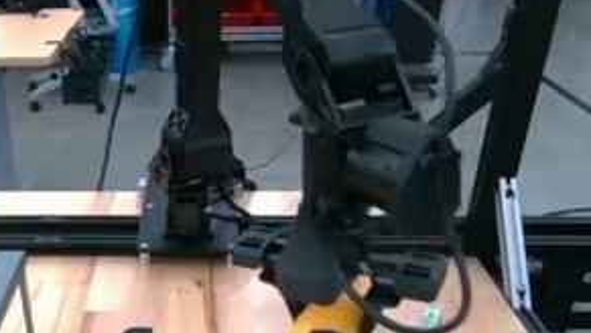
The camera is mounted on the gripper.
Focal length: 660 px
spatial distance the surface at [157, 181] to the surface at [41, 226] ... 6.9 inches
the surface at [453, 175] camera depth ... 19.6 inches
the surface at [305, 226] to the surface at [98, 74] dist ... 74.4 inches
